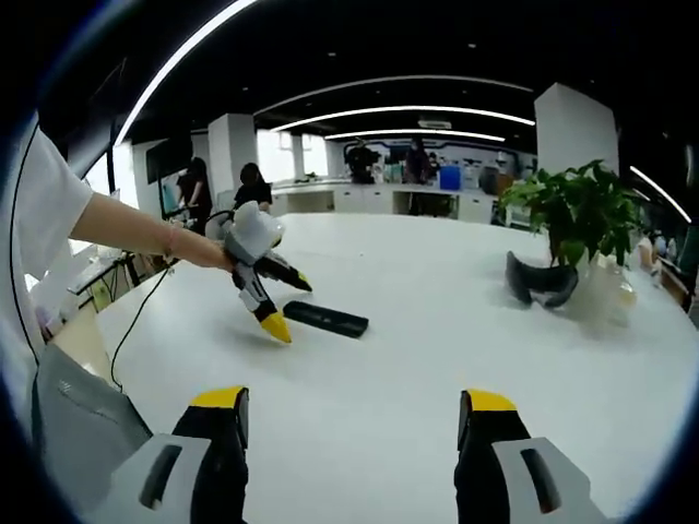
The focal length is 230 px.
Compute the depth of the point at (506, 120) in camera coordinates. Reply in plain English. It's 9.6 feet away.
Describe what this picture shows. A wide-angle view of a white table in an office-like room, where a person reaches in from the left with a yellow-tipped hand-held gripper near a flat black object, with a leafy green plant on the right.
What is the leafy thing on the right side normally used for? Decorating a room
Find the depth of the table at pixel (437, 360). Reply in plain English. Close to 0.9 feet.
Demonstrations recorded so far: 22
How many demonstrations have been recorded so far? 22 demonstrations have been recorded so far.
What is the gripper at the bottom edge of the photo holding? It isn't holding anything; its jaws are open and empty.
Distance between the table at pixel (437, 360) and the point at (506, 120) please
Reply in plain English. roughly 16.7 feet
